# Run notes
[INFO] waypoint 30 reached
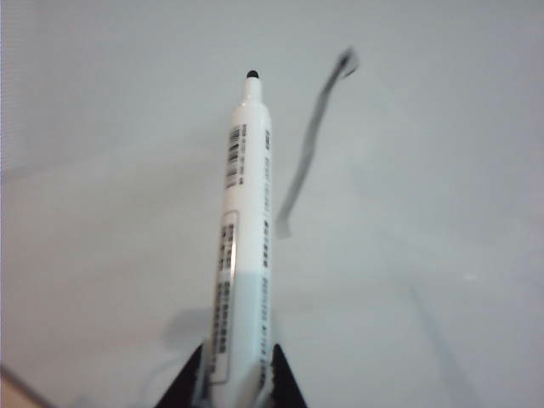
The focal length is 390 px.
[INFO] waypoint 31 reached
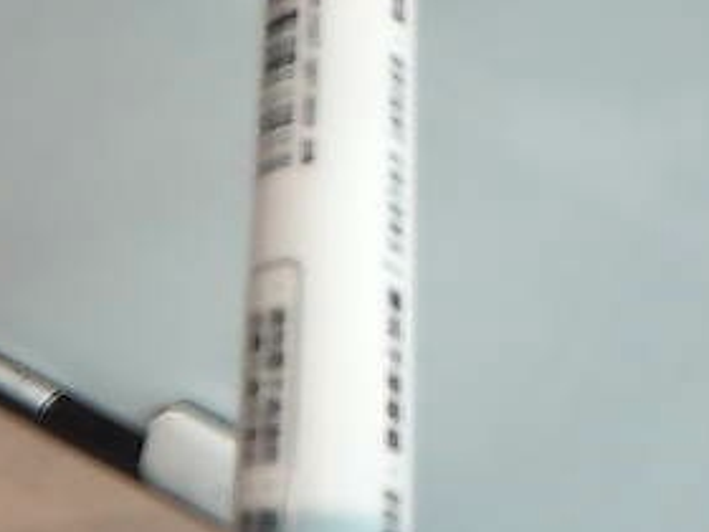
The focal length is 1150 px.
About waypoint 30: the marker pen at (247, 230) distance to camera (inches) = 4.5
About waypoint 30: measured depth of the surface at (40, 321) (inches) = 17.3
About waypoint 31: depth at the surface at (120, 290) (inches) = 29.6
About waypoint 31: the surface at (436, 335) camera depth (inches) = 26.0
